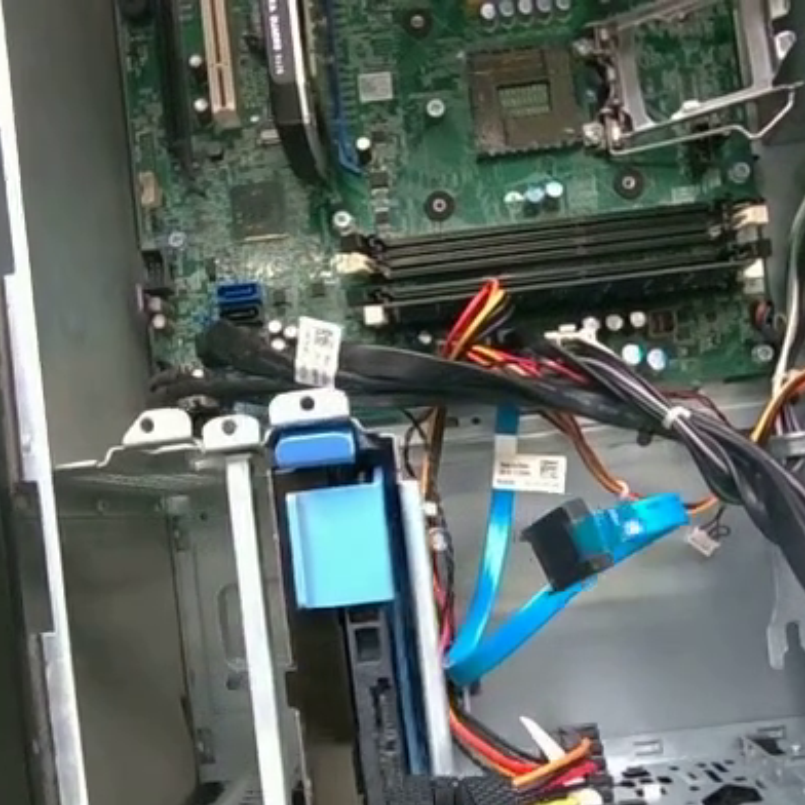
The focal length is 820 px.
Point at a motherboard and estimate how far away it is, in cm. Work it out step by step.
Pixel: (348, 163)
Endpoints: (136, 192), (756, 192)
Size in pixels = 756 − 136 = 620 px
Actual size ≈ 24.4 cm
Depth = focal length × actual size ÷ size in pixels = 820 × 24.4 ÷ 620 = 32.3 cm
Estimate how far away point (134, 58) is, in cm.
32.7
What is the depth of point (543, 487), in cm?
27.7
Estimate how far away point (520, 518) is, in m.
0.332
